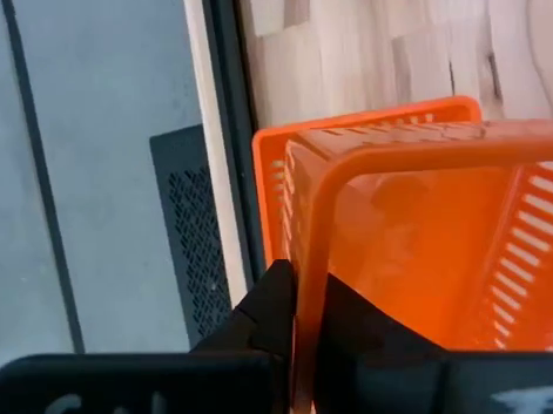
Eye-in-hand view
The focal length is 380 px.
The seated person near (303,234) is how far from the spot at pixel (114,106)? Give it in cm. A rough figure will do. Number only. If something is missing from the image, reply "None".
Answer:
None
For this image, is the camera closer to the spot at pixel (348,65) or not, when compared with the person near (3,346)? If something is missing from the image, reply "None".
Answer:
None
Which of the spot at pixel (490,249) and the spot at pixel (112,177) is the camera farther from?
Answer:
spot at pixel (112,177)
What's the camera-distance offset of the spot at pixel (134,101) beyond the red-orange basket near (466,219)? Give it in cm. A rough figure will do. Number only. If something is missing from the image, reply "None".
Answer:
114
